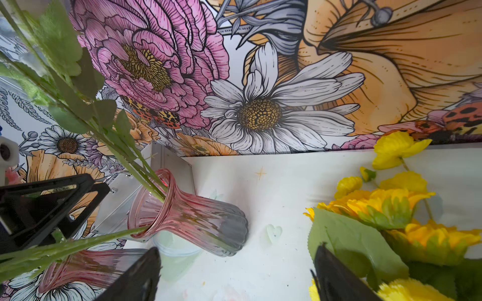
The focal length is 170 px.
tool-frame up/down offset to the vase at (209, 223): 14.5 centimeters down
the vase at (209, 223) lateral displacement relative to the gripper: 4.9 centimeters left
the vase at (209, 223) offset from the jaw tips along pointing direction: 15.8 centimeters
